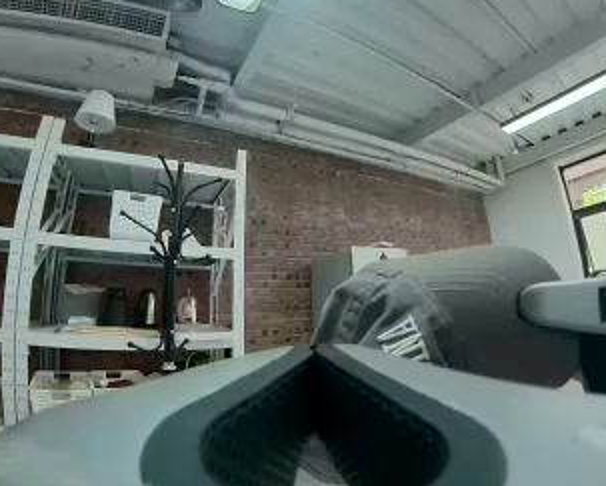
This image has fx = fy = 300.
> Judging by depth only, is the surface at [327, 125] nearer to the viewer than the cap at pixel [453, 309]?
no
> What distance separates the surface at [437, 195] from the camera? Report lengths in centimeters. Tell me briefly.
Looks like 334 centimeters.
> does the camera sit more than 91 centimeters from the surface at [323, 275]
yes
